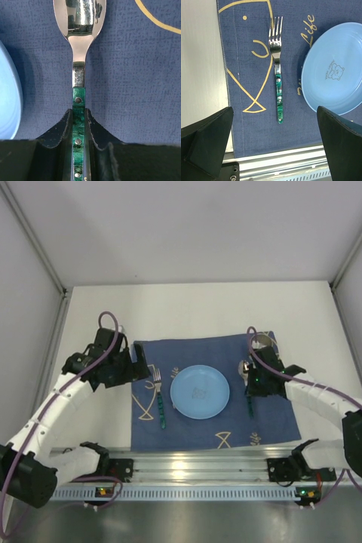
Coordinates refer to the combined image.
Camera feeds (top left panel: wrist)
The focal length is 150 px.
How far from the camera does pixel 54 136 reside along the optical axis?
80 mm

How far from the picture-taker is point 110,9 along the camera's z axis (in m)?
0.129

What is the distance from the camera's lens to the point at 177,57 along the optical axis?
0.135 meters

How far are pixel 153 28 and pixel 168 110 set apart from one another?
0.084 metres

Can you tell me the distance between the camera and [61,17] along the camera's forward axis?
12.0 centimetres

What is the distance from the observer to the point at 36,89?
0.171 metres

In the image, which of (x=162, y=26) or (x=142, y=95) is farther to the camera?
(x=142, y=95)

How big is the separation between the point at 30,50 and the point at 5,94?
0.067 metres

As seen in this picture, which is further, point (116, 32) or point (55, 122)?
point (55, 122)

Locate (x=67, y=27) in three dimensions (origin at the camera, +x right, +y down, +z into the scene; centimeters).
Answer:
(-1.9, -5.2, 12.2)

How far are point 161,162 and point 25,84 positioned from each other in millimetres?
168

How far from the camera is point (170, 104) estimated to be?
154mm

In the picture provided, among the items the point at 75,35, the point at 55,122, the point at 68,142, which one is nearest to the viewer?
the point at 68,142

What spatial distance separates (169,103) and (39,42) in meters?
0.147

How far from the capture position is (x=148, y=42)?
5.29 inches

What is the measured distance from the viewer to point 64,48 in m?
0.148

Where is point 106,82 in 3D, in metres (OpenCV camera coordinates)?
(0.016, -0.008, 0.155)

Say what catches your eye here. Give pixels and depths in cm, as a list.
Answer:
- spoon [79, 22]: 11.9 cm
